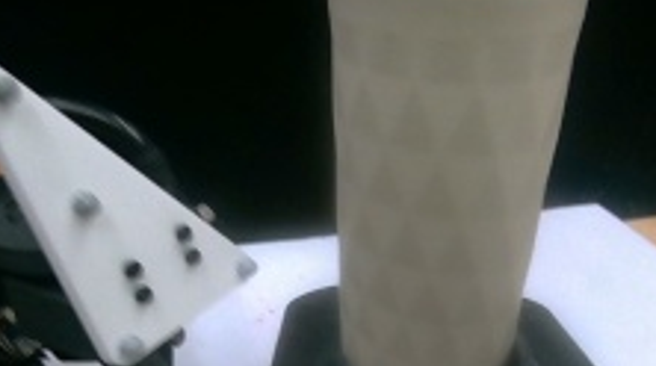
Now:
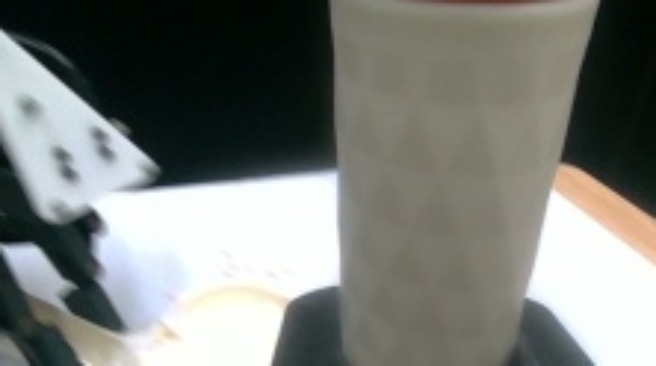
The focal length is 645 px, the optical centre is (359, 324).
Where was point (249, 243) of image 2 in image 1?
hidden
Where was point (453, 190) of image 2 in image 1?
moved
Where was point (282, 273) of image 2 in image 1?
hidden
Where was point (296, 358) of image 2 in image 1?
on the gripper
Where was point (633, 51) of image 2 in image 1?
out of view
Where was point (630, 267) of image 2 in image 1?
out of view
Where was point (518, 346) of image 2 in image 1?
on the gripper
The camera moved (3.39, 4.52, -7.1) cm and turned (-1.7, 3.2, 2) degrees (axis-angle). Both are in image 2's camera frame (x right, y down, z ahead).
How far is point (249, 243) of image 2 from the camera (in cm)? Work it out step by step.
Match in image 1: hidden, so can't triangulate
Depth ≈ 43.6 cm
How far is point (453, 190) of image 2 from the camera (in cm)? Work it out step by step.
Match in image 1: it moved, so can't triangulate
Depth ≈ 6.7 cm
